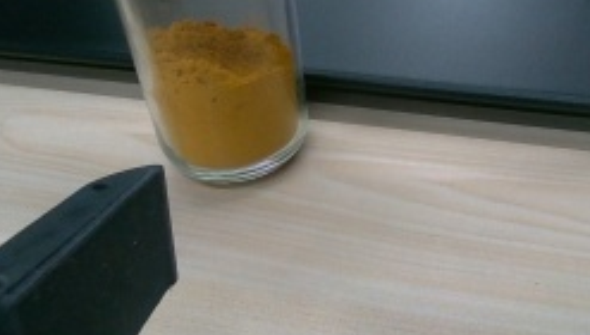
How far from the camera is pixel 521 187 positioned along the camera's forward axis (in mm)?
180

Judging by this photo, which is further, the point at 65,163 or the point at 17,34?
the point at 17,34

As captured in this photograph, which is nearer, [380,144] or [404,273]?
[404,273]

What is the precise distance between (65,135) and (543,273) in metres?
0.199

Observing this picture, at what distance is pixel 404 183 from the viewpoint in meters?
0.188

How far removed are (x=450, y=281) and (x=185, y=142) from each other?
9.9 cm

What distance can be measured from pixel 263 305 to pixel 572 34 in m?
0.214

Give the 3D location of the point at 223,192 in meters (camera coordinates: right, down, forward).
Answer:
(-0.025, 0.009, 0.195)

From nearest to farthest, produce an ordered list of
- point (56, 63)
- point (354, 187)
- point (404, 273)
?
point (404, 273), point (354, 187), point (56, 63)

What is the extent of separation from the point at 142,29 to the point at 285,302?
9.2 cm

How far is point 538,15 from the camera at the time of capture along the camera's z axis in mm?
279

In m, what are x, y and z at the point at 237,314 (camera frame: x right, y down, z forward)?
(-0.016, 0.042, 0.154)

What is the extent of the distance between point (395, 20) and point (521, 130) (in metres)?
0.115

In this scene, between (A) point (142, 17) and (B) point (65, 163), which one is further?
(B) point (65, 163)

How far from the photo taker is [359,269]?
0.528ft

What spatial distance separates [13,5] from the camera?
35.9 centimetres

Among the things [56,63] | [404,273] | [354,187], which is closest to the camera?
[404,273]

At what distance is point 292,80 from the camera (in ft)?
0.612

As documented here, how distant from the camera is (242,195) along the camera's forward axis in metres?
0.193

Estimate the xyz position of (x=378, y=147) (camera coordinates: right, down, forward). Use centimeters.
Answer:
(3.4, -0.8, 20.4)

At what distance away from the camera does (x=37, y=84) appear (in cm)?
27.9

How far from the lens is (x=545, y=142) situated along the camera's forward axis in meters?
0.197
